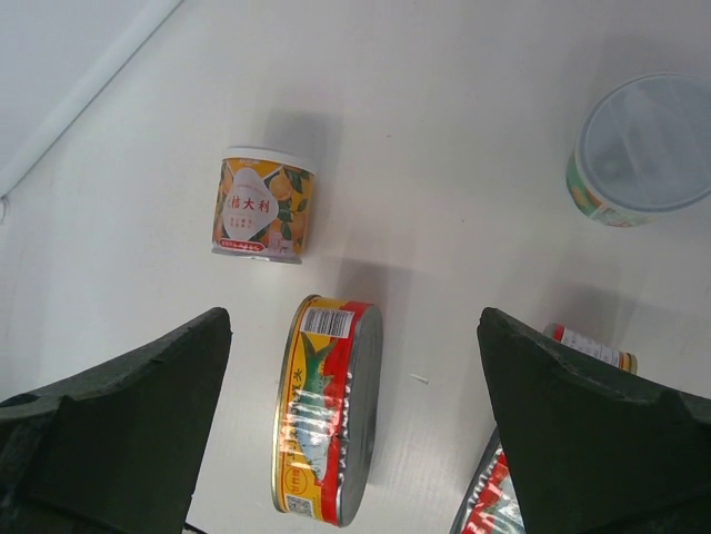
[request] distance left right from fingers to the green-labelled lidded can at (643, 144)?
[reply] right 13.9cm
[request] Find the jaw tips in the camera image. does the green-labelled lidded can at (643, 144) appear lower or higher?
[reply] higher
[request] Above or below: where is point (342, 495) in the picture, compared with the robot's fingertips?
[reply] below
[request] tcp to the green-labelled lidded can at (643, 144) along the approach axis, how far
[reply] roughly 9.4cm
